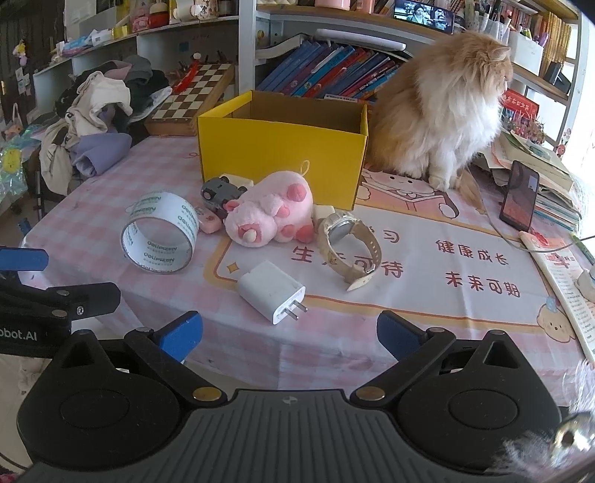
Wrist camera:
- depth order the white charger plug at pixel 272,292 vs the propped phone at pixel 519,195 - farther: propped phone
- the pink plush pig at pixel 272,214 depth estimate (inches): 11.8
- the grey toy car at pixel 219,191 camera depth (inches): 13.5
- the point at 396,26/the beige wristwatch at pixel 350,247 farther from lens: point at 396,26
- the point at 474,67 depth from viewpoint (inches): 11.3
- camera-to-fluffy orange cat at pixel 435,108 distance (inches): 14.7
